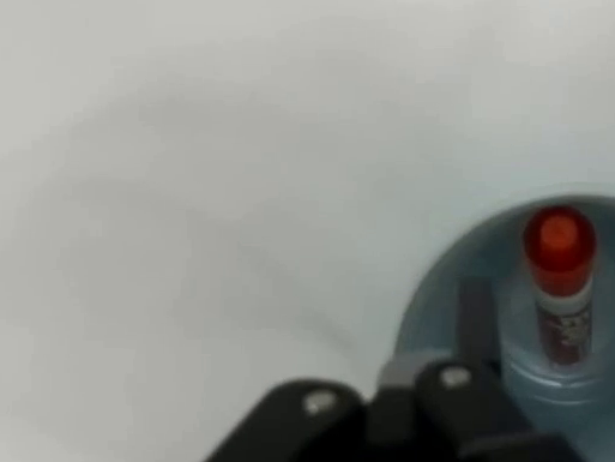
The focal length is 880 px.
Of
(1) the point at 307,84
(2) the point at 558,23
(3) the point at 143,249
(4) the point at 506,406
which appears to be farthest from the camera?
(3) the point at 143,249

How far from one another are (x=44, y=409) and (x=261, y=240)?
11.2 cm

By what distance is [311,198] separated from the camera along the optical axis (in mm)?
334

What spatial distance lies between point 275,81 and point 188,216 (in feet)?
0.201

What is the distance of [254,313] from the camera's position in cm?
34.5

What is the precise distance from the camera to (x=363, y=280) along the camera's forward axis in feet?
1.095

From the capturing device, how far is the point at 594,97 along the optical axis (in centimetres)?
30.6

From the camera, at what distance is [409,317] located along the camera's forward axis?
32.6 cm

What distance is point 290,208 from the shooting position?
33.6 cm

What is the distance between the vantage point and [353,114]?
327 mm

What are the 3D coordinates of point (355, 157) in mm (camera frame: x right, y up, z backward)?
(18, 27, -329)

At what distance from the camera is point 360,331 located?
337mm

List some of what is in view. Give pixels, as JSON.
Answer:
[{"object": "marker", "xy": [565, 293]}]

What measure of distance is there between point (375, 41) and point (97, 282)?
0.464 feet

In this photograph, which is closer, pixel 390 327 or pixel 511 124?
pixel 511 124

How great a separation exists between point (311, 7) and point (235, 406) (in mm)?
154

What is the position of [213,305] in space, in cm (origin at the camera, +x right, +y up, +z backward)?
(-3.5, -2.8, -34.8)

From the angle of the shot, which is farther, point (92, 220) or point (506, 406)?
point (92, 220)
